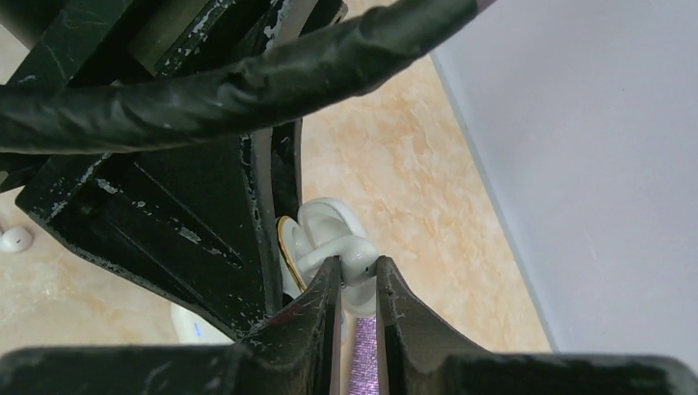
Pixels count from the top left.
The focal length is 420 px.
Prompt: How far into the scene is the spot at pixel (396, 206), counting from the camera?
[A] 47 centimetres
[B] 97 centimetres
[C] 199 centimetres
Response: A

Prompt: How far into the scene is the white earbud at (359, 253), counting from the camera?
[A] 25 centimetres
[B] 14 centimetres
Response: B

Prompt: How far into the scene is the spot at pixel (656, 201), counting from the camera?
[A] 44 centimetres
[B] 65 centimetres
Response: A

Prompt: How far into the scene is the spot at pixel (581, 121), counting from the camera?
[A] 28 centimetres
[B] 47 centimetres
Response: B

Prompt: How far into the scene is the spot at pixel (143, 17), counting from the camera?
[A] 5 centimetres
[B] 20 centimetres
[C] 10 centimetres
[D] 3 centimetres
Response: C

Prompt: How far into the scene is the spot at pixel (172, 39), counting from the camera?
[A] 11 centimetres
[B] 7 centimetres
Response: A

